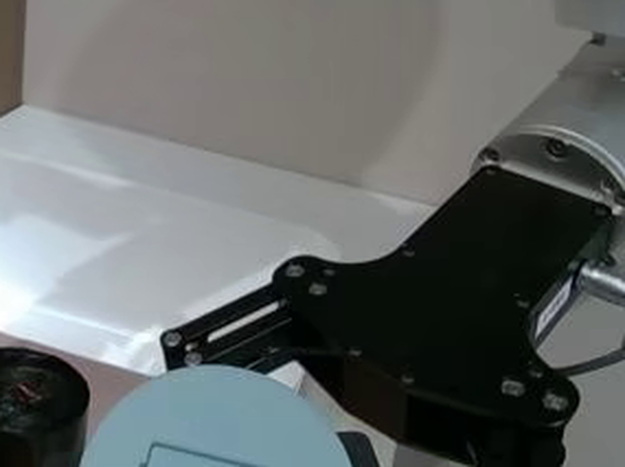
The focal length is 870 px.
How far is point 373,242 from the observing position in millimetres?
850

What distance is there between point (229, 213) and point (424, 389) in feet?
1.206

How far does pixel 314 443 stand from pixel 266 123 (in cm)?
78.8

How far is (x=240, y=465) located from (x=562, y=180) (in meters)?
0.166

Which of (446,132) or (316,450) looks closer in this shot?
(316,450)

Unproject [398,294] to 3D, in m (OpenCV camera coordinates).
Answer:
(0.023, 0.017, 0.250)

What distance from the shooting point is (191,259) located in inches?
23.43

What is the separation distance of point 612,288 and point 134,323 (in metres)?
0.416

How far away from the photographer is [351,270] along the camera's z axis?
25.8cm

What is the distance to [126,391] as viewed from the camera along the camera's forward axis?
16.11 inches

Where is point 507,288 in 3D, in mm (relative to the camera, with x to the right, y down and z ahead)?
(53, 15, 252)

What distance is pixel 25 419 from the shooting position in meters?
0.285

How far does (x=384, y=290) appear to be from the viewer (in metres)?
0.251

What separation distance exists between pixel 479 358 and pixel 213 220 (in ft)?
1.207

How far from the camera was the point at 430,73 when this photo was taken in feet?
2.915

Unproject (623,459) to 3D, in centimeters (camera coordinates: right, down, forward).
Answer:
(34.7, 25.5, 105.5)

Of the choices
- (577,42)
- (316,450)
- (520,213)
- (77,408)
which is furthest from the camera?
(577,42)

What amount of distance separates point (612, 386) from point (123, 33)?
0.663 m

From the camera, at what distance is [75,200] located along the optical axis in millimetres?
588

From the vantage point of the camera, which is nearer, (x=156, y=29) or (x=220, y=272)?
(x=220, y=272)

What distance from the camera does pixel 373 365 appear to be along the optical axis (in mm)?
232

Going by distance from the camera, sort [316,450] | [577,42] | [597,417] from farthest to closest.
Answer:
1. [597,417]
2. [577,42]
3. [316,450]

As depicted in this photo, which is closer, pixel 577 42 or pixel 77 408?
pixel 77 408
